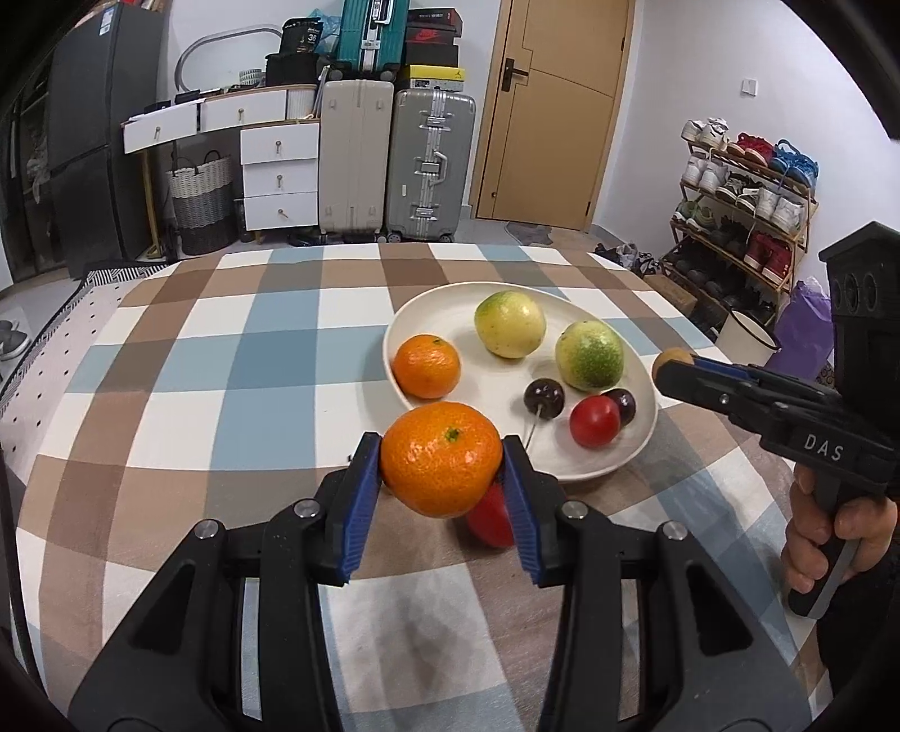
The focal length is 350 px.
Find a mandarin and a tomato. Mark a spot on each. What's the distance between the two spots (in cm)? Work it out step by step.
Mandarin: at (442, 453), depth ≈ 10.3 cm
Tomato: at (595, 423), depth ≈ 21.5 cm
Gap in the image plane ≈ 10.6 cm
Depth gap = 21.5 − 10.3 = 11.2 cm
Distance = √(gap in the image plane² + depth gap²) = √(10.6² + 11.2²) = 15.4 cm
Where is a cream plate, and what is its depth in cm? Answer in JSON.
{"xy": [492, 384], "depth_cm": 27.1}
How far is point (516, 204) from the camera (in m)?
2.333
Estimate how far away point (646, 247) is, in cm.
208.1
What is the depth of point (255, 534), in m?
0.067
